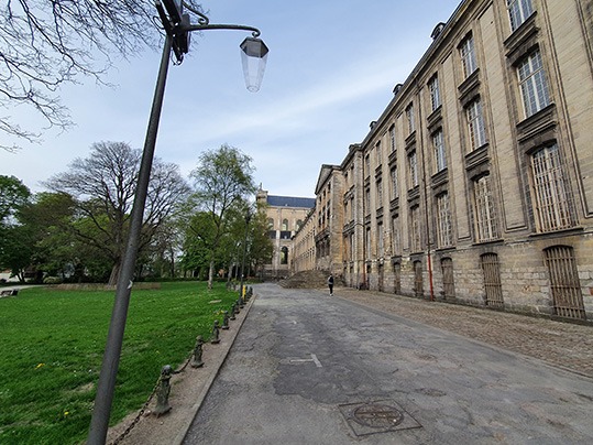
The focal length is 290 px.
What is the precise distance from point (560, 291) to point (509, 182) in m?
4.86

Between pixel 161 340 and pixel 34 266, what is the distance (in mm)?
52972

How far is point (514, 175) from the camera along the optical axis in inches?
482

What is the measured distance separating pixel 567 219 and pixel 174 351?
1332 centimetres

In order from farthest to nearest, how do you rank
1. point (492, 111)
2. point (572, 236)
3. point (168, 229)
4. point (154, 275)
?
point (154, 275), point (168, 229), point (492, 111), point (572, 236)

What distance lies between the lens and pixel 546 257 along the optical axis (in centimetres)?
1063

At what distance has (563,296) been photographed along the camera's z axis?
9890 mm

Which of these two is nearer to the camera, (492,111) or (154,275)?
(492,111)

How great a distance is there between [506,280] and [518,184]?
413cm

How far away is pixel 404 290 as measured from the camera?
823 inches

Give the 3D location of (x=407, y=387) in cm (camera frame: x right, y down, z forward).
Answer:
(173, 256, 441)

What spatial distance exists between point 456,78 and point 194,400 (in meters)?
19.8

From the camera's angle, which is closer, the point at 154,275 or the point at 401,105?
the point at 401,105

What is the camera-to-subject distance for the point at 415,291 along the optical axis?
19.5 m

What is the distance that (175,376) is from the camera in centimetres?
501

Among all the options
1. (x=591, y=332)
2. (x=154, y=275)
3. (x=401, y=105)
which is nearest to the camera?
(x=591, y=332)

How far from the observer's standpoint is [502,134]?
42.4 ft

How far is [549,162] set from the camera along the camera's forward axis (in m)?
10.9

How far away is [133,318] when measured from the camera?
11216 millimetres

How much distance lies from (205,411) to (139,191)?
2.94 metres

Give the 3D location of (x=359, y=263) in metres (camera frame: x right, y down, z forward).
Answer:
(6.71, 4.41, 30.39)

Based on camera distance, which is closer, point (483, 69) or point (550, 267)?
point (550, 267)

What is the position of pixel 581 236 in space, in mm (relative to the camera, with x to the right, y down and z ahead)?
(9454, 460, 9289)
